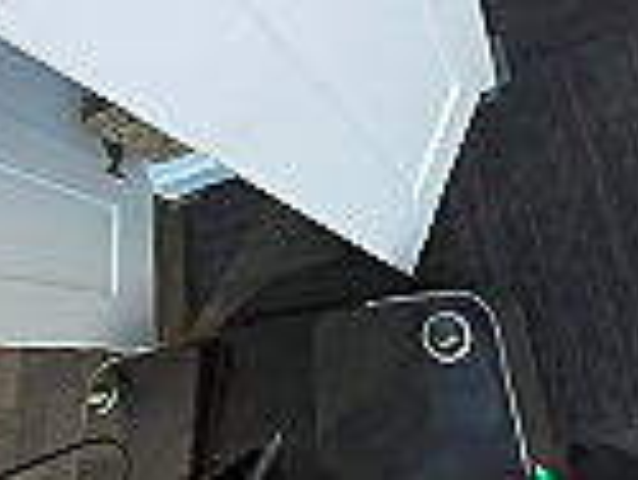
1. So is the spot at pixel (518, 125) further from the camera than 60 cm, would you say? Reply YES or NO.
YES
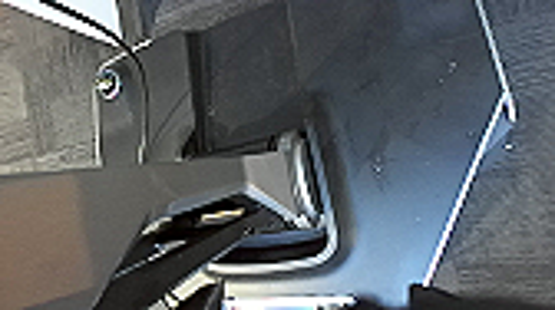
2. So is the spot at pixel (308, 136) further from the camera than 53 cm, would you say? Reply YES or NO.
NO
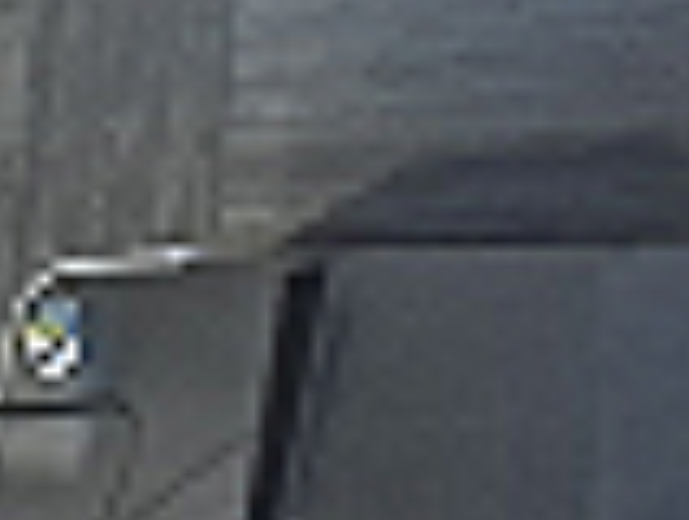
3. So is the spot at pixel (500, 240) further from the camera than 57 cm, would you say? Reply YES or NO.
YES
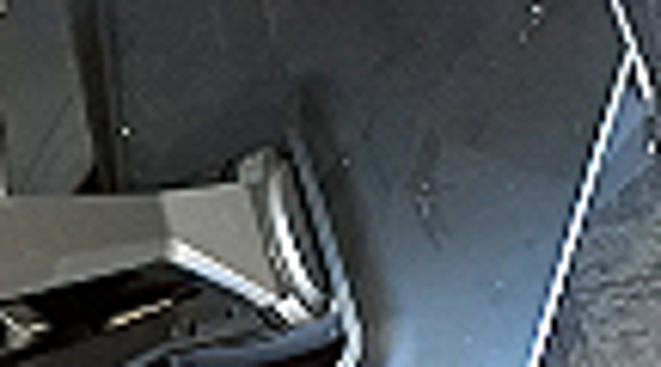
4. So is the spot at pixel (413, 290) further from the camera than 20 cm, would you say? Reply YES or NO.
YES
